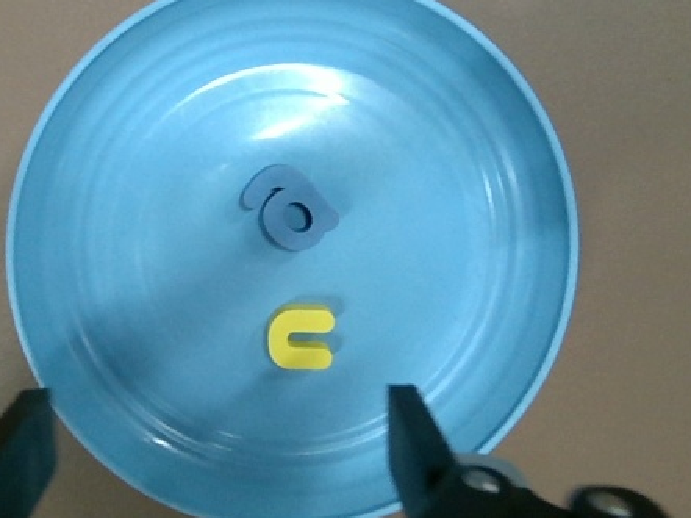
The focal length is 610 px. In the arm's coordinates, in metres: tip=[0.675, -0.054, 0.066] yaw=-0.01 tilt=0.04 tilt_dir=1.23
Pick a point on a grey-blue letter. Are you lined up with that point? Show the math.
Grey-blue letter: pixel (290, 210)
Going straight down, the gripper lands at: (228, 323)
Error right in the image ≈ 0.024 m
Error up in the image ≈ 0.043 m
Image right, in the arm's axes = (cos(yaw), sin(yaw)) = (cos(-0.01), sin(-0.01)) = (1.000, -0.010)
Image up, in the arm's axes = (-sin(yaw), cos(yaw)) = (0.010, 1.000)
Move = error right × image right + error up × image up = 0.024 × (1.000, -0.010) + 0.043 × (0.010, 1.000) = (0.024, 0.043) m
Goal = tip + move = (0.675, -0.054) + (0.024, 0.043) = (0.699, -0.011) m
Distance to move = √(0.024² + 0.043²) = 0.049 m
Lined up (within 0.02 m)? 0.049 ≥ 0.02, so no
